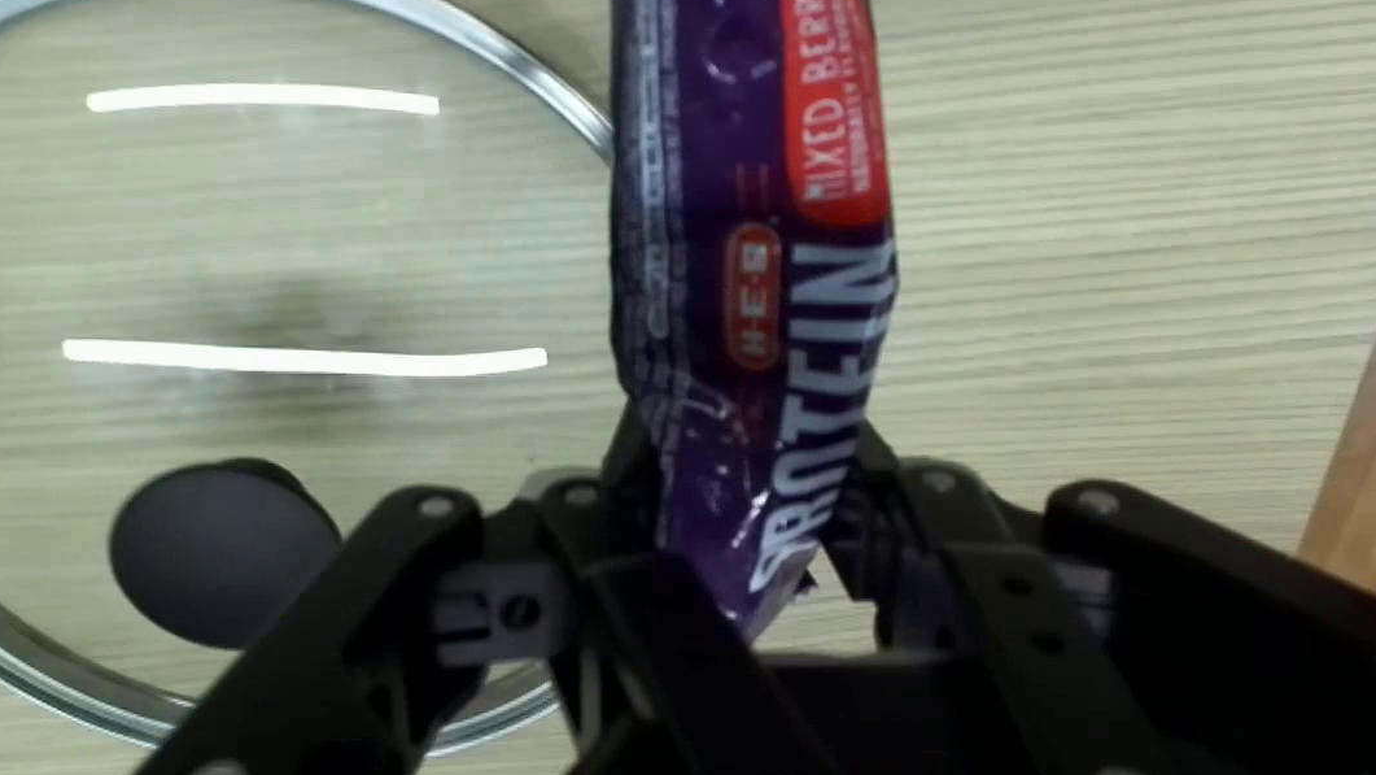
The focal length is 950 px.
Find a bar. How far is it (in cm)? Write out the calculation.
Pixel: (742, 186)
Edges: (611, 263), (897, 260)
Apparent size = √((897 − 611)² + (263 − 260)²) = 286 px
Actual size ≈ 3.7 cm
Depth = focal length × actual size ÷ apparent size = 950 × 3.7 ÷ 286 = 12.3 cm
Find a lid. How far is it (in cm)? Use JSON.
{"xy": [210, 225], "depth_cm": 27.1}
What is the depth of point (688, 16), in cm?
12.0
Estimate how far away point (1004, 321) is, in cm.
29.2
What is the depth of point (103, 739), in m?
0.37
